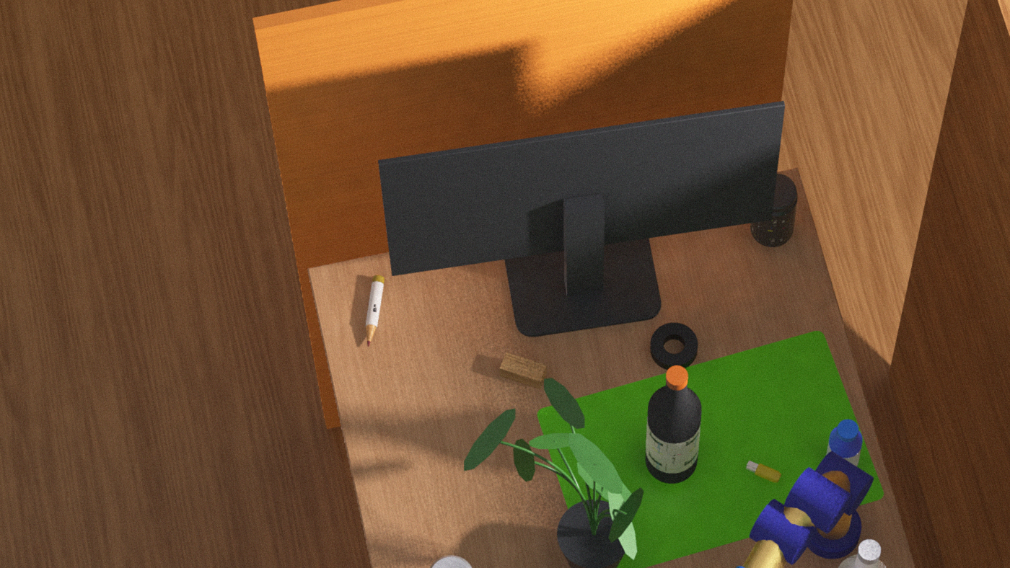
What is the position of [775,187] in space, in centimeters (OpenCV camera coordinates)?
(39.9, -14.2, 475.4)

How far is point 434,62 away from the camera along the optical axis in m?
4.658

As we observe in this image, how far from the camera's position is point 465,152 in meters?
4.416

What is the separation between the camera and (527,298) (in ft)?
15.797

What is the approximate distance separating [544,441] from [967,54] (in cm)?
83.5

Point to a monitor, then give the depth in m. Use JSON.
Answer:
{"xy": [581, 208], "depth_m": 4.576}

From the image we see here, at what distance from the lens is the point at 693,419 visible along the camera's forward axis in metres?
4.521

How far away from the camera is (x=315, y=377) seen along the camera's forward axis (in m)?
5.780

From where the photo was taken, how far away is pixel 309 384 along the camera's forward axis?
5774 mm

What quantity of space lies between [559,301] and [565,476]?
487 mm

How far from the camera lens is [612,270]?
4.832m

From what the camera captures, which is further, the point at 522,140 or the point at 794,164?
the point at 794,164

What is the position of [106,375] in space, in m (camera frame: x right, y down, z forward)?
(-0.716, 0.165, 5.790)

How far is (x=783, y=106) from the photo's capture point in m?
4.437

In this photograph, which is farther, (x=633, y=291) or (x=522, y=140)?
(x=633, y=291)

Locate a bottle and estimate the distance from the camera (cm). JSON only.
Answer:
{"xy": [673, 429], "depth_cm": 451.8}

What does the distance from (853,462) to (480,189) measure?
67.6 cm

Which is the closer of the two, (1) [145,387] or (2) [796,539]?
(2) [796,539]

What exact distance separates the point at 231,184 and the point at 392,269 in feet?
4.288
